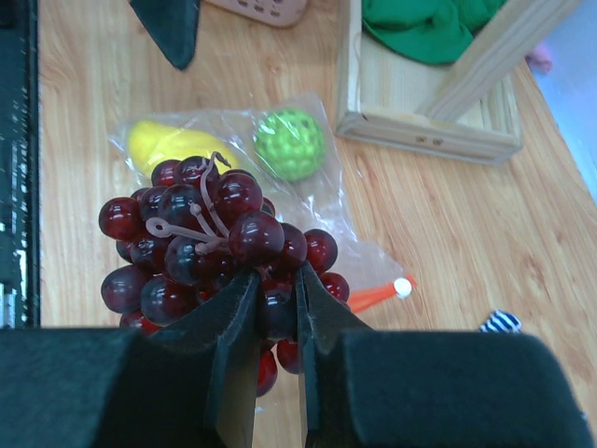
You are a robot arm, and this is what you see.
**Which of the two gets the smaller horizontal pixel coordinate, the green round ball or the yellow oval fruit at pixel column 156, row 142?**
the yellow oval fruit

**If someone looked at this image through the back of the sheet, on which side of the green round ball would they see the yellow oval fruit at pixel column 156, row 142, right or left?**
right

